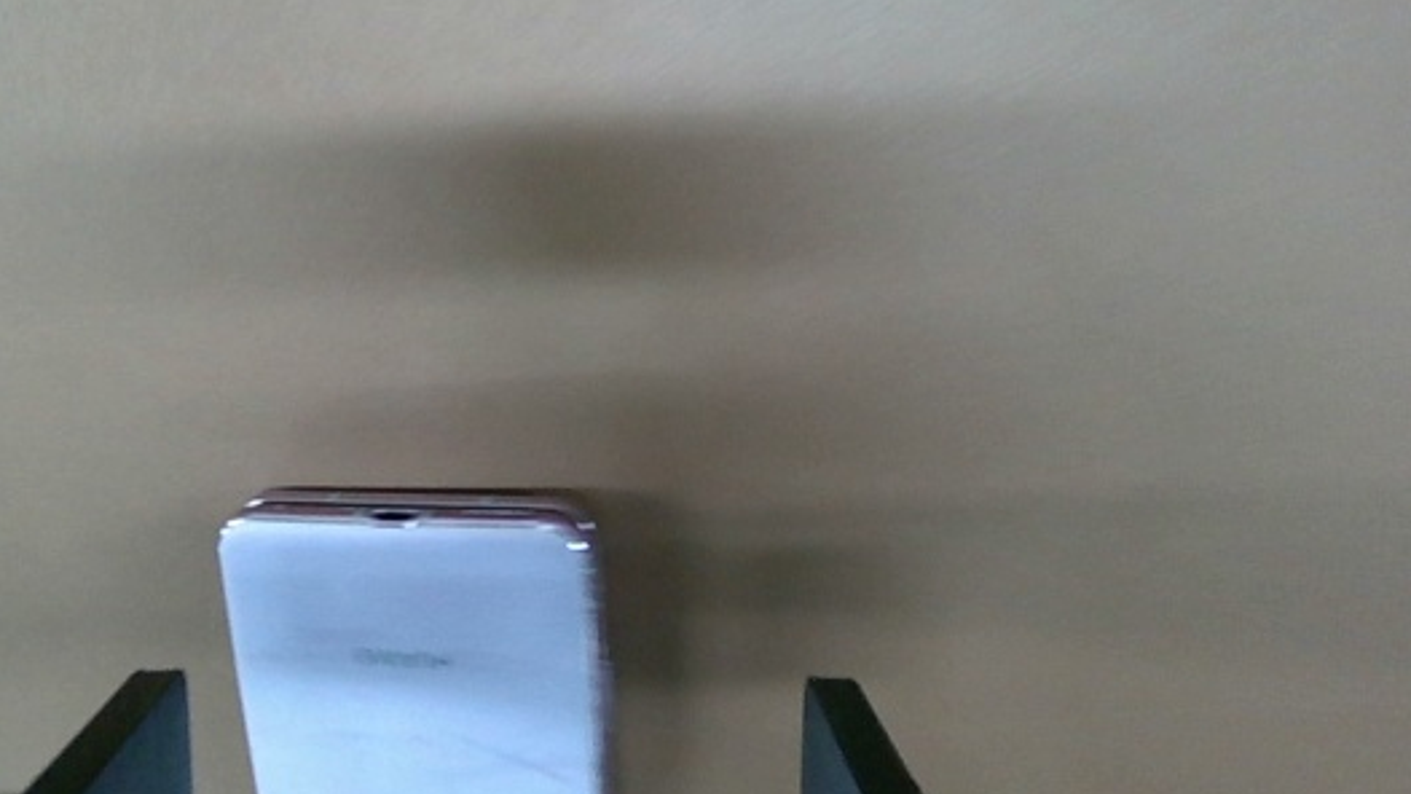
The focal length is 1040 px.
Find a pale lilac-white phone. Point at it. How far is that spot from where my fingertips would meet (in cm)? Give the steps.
Where the fingertips would meet: pixel (498, 699), depth: about 16.4 cm
Pale lilac-white phone: pixel (422, 663), depth: about 19.9 cm
Ahead = object depth - fingertip depth = 19.9 - 16.4 = 3.5 cm
Right of the fingertips: about -1.7 cm
Down from the fingertips: about 0.6 cm
Distance = sqrt(ahead^2 + right^2 + down^2) = sqrt(3.5^2 + (-1.7)^2 + 0.6^2) = 3.9 cm
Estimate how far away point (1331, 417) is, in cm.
18.2
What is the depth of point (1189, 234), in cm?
17.7
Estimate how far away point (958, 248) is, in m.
0.18
